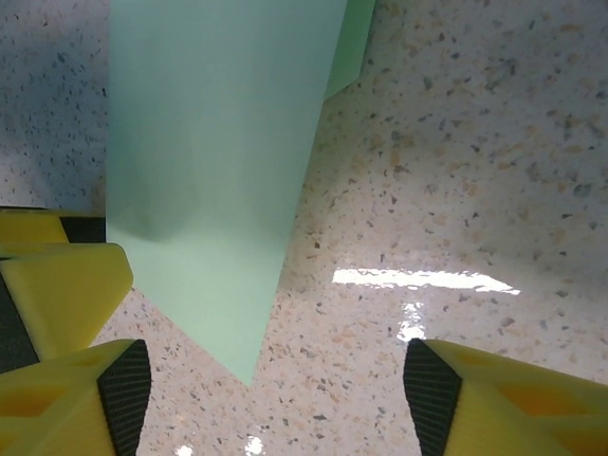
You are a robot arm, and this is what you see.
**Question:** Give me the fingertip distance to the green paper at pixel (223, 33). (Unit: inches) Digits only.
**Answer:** 3.6

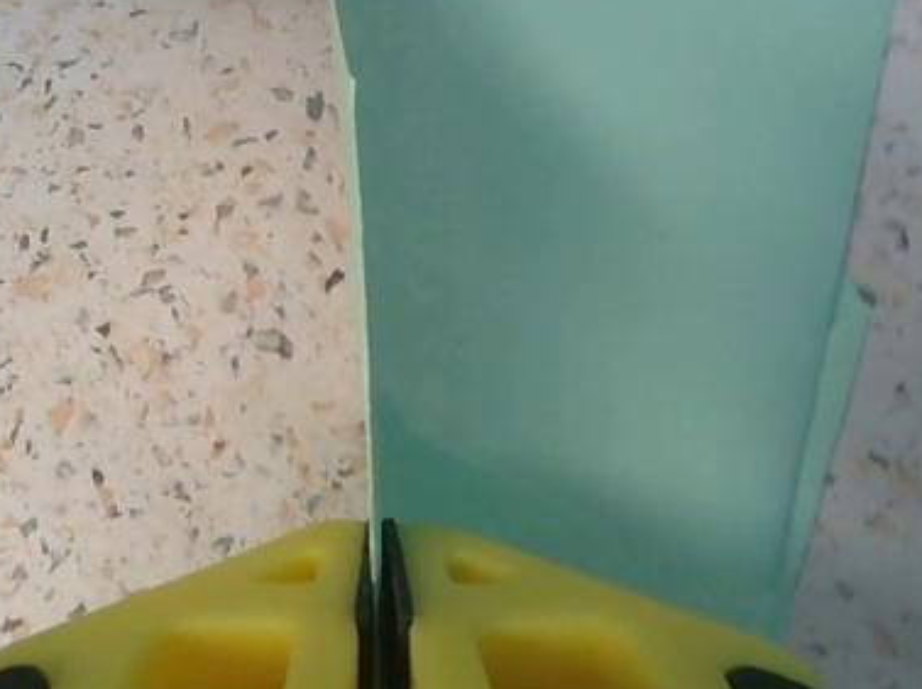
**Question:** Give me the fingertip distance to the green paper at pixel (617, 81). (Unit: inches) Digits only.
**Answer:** 3.2

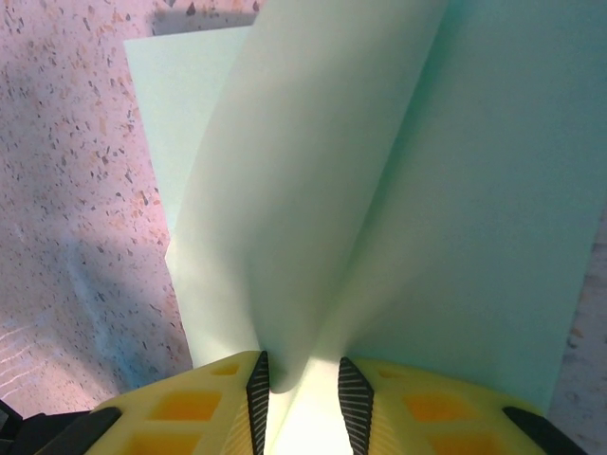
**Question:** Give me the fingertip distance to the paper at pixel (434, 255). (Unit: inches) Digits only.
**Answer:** 1.8

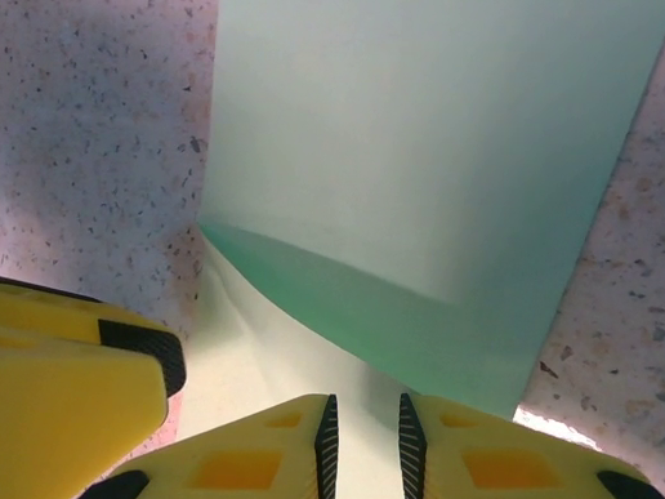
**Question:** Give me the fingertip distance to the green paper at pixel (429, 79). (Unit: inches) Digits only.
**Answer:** 2.7

